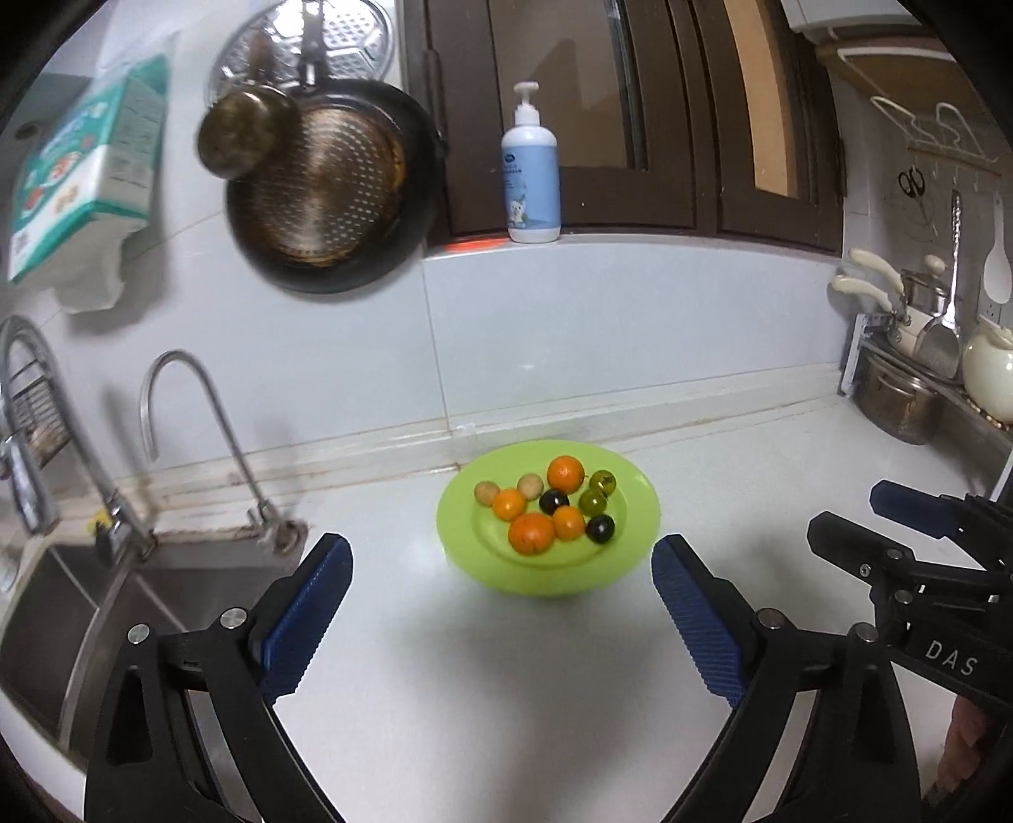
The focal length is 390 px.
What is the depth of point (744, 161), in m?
0.385
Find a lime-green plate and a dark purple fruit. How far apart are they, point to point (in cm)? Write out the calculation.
Lime-green plate: pixel (473, 535), depth ≈ 35.4 cm
Dark purple fruit: pixel (554, 498), depth ≈ 36.7 cm
Offset across the image ≈ 8.4 cm
Depth offset = 36.7 - 35.4 = 1.3 cm
Straight-line distance = sqrt(offset across the image^2 + depth offset^2) = sqrt(8.4^2 + 1.3^2) = 8.5 cm
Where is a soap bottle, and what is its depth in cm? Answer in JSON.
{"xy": [529, 144], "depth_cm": 31.3}
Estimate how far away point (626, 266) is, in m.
0.392
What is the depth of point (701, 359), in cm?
46.9
